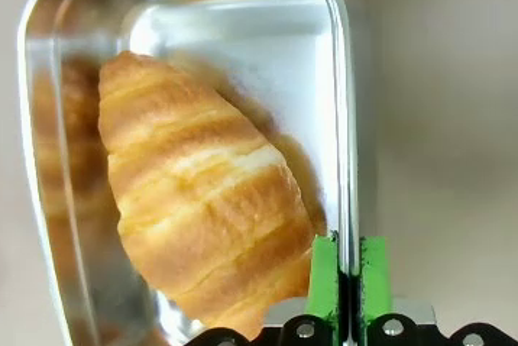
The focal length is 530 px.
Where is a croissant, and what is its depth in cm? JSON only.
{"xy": [217, 230], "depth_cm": 17.1}
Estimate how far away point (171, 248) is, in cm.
17.1
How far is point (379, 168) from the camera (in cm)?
24.6
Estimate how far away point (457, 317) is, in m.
0.25
